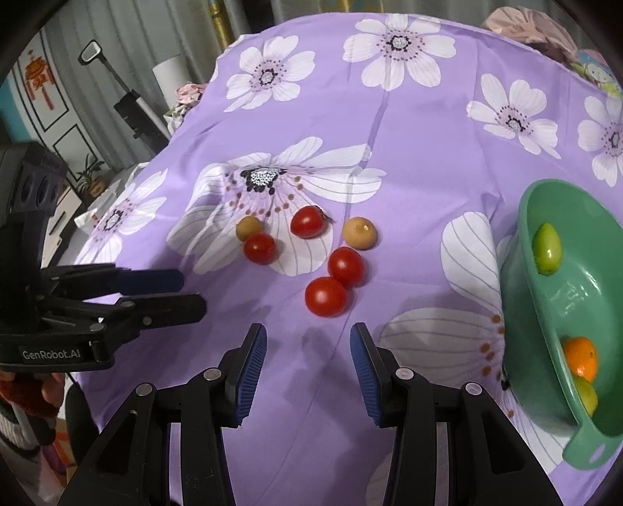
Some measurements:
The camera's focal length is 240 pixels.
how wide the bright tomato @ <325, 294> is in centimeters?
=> Approximately 2.9 cm.
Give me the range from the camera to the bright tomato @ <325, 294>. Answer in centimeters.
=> The bright tomato @ <325, 294> sits about 15.7 cm away.
